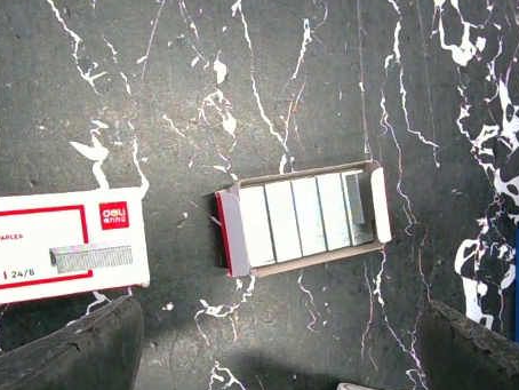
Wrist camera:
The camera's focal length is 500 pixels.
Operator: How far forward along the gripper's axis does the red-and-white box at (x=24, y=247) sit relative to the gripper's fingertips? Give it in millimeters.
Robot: 29
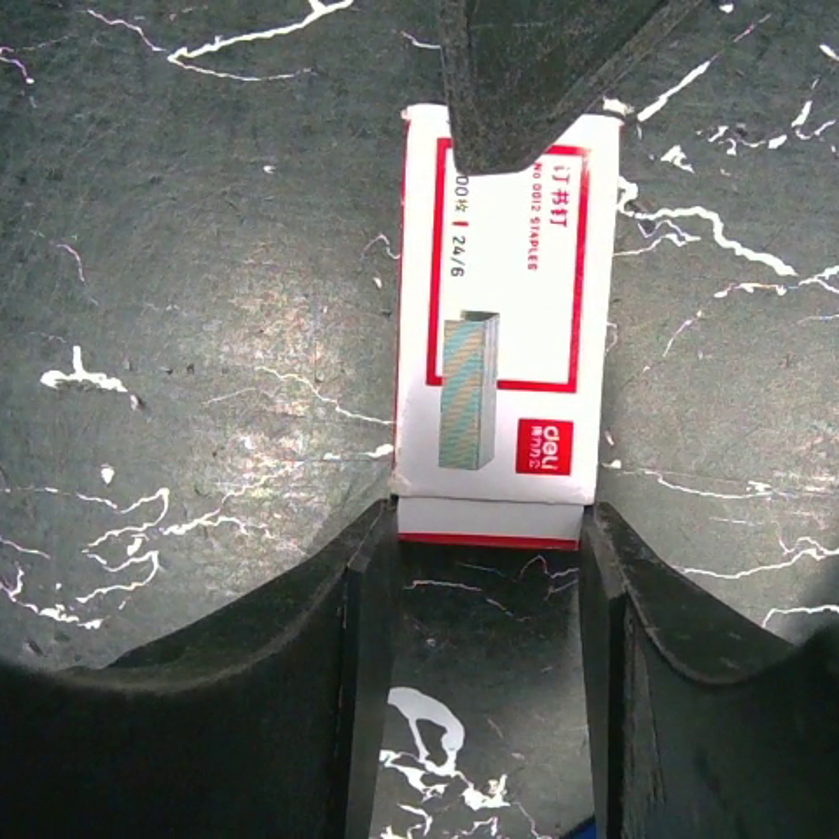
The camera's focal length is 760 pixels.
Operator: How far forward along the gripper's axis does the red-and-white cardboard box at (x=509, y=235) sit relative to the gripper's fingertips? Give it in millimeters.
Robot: 28
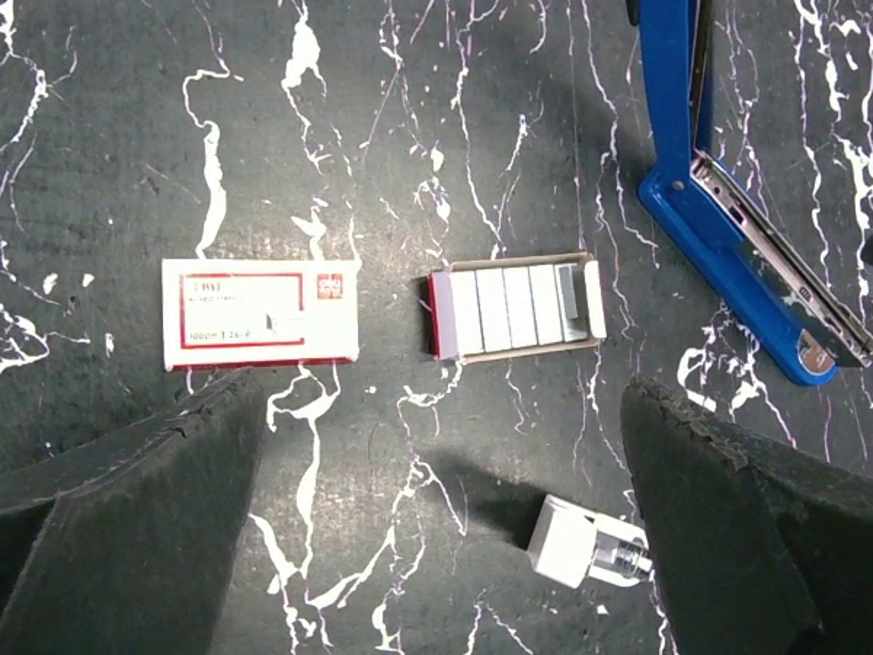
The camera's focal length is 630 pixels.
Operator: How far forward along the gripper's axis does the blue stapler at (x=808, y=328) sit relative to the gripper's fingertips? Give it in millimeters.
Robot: 114
